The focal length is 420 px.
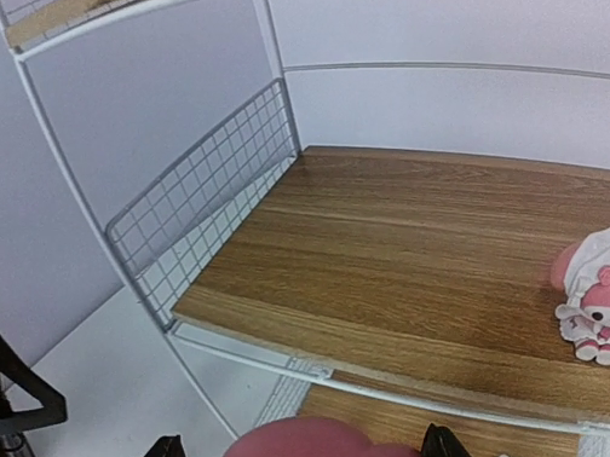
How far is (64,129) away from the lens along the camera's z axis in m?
0.519

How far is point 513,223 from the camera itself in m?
0.221

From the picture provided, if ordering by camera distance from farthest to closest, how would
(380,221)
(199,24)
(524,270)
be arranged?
(199,24)
(380,221)
(524,270)

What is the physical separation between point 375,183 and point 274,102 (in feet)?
0.325

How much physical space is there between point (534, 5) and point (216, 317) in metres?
0.519

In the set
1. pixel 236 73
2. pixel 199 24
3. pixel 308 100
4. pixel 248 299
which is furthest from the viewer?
pixel 308 100

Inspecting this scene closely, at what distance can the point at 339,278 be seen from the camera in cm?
21.9

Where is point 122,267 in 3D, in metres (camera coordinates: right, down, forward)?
(-0.090, 0.019, 0.193)

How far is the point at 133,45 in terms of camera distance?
22.19 inches

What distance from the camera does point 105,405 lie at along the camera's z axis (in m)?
0.467

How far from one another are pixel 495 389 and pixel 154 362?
0.471m

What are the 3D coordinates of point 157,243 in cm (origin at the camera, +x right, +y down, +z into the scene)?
(-25.7, 2.5, 69.6)

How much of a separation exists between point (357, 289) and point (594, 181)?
18.2 centimetres

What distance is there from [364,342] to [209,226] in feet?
1.954

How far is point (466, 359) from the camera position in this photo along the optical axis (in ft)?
0.536

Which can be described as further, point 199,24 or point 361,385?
point 199,24

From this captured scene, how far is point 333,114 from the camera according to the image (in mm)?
773

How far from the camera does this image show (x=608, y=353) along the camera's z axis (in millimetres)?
133

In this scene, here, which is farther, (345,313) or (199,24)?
(199,24)

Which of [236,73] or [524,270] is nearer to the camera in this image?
[524,270]

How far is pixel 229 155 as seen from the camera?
79.3 cm

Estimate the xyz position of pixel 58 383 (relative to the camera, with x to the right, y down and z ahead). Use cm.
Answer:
(-36.1, 22.5, 50.6)

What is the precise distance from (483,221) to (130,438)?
44.9 cm
